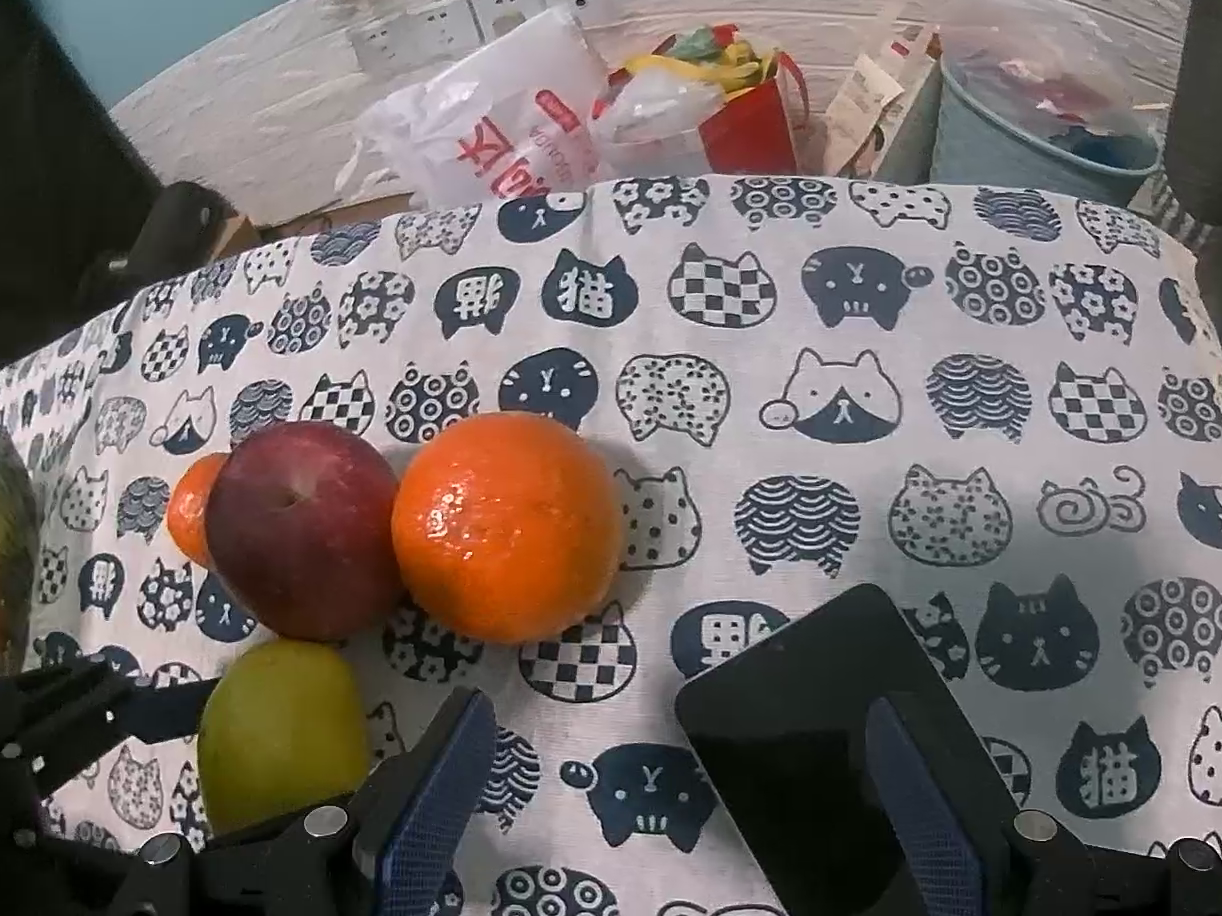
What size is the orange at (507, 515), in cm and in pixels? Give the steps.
Physical span ≈ 6.3 cm
Endpoints: (507, 412), (507, 642)
Span in the image = 642 − 412 = 230 px
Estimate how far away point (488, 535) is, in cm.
15.4
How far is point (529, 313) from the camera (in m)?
0.221
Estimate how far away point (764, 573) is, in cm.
19.4
